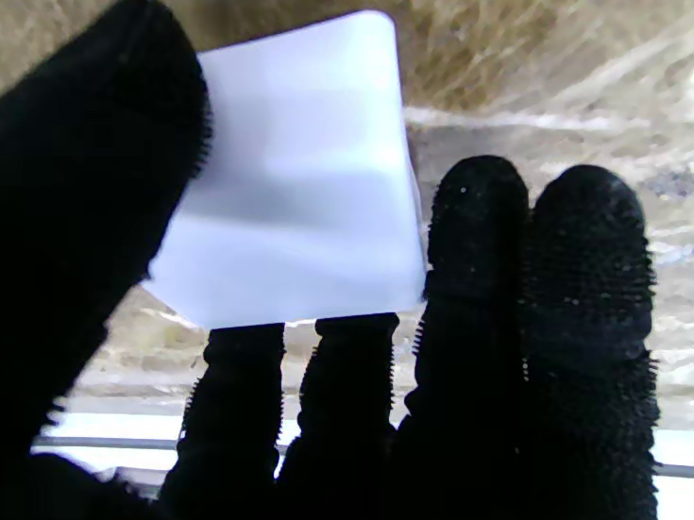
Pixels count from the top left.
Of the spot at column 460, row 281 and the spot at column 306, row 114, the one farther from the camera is the spot at column 460, row 281.
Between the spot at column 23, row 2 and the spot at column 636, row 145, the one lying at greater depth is the spot at column 636, row 145.
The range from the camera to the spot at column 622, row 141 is 125 millimetres.
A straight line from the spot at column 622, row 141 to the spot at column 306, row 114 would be 79 millimetres long.
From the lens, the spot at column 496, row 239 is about 114 millimetres away.
